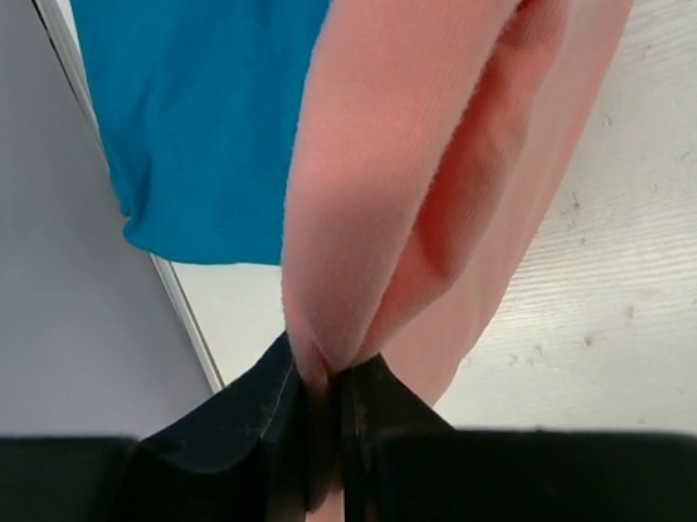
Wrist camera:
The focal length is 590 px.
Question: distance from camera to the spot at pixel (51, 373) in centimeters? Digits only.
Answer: 40.7

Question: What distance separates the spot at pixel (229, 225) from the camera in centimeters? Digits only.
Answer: 38.0

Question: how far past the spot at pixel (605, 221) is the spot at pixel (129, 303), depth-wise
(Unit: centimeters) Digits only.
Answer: 15.2

